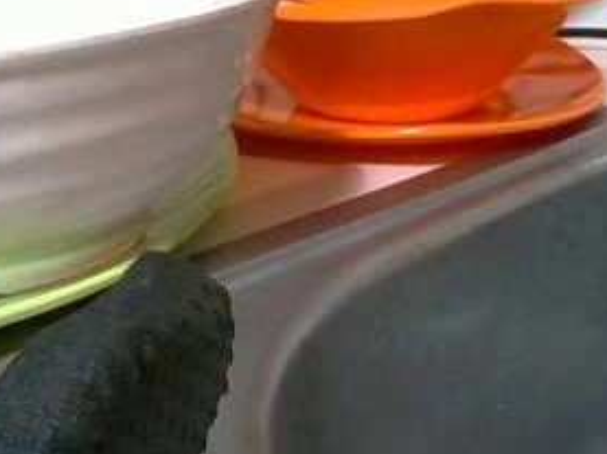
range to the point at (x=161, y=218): 0.244 meters.
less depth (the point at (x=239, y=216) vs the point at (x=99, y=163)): The point at (x=99, y=163).
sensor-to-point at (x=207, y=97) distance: 0.214 meters.
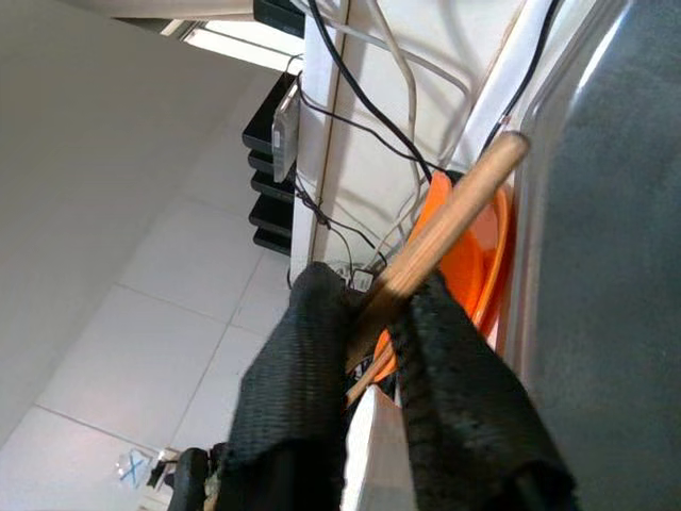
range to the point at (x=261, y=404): 0.058 meters.
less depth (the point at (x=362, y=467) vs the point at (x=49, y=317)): The point at (x=362, y=467).
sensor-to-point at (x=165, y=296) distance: 0.976 meters.
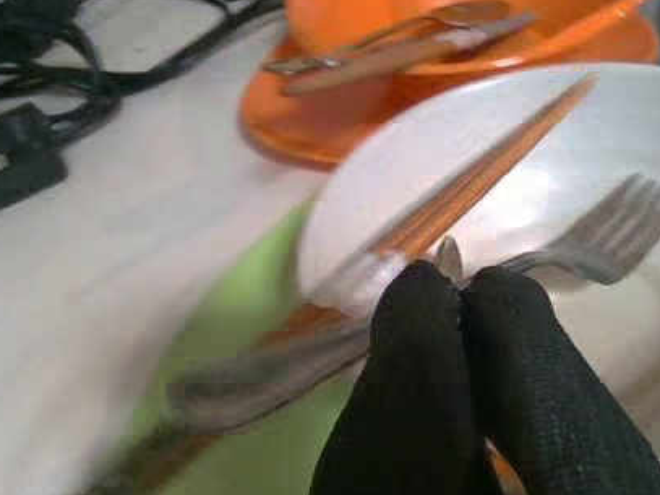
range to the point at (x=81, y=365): 0.294 meters.
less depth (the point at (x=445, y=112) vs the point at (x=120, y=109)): The point at (x=445, y=112).
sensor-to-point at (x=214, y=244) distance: 0.330 meters.
